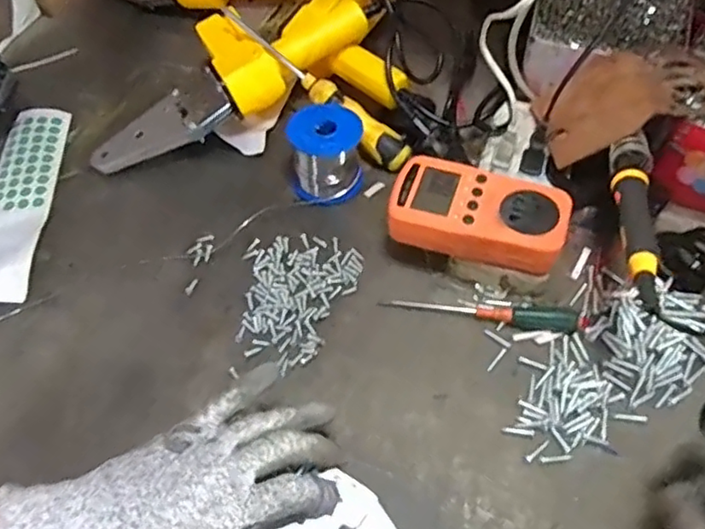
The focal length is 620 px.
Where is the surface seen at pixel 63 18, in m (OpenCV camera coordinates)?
(-0.333, -0.284, 0.711)

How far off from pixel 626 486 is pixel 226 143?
428 mm

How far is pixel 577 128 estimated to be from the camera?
492 millimetres

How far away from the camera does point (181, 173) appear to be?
1.834ft

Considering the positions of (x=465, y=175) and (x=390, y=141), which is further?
(x=390, y=141)

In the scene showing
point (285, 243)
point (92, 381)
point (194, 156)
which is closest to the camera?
point (92, 381)

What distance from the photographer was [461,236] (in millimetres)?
446

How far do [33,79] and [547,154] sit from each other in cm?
51.2

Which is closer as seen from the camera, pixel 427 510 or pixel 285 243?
pixel 427 510

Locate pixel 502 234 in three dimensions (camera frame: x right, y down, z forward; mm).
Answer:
(107, -22, 440)

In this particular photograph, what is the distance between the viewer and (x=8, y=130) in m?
0.601

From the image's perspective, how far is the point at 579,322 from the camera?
461 mm

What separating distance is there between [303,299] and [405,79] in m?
0.227

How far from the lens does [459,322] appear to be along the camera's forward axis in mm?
471

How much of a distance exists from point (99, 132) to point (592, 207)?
462mm

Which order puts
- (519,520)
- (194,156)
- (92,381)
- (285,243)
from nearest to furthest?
1. (519,520)
2. (92,381)
3. (285,243)
4. (194,156)

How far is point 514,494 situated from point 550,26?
0.403 metres

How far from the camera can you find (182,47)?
25.91 inches

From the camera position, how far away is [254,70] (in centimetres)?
54.9

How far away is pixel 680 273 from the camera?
0.484 m

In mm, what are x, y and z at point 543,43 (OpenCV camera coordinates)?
(164, -190, 529)

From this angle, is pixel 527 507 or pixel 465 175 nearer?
pixel 527 507

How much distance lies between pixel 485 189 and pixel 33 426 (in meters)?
0.365
